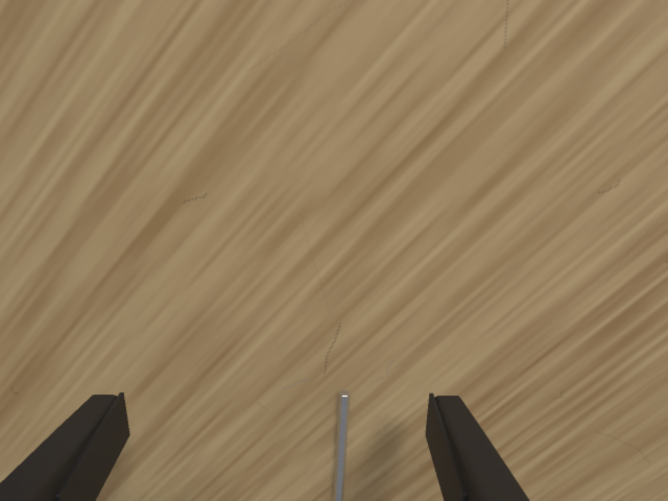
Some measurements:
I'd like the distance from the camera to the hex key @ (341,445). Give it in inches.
6.0 inches
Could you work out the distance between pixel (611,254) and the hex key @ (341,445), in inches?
3.7 inches
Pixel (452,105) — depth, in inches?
4.7 inches
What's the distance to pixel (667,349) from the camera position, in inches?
5.6 inches
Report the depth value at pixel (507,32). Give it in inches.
4.4 inches
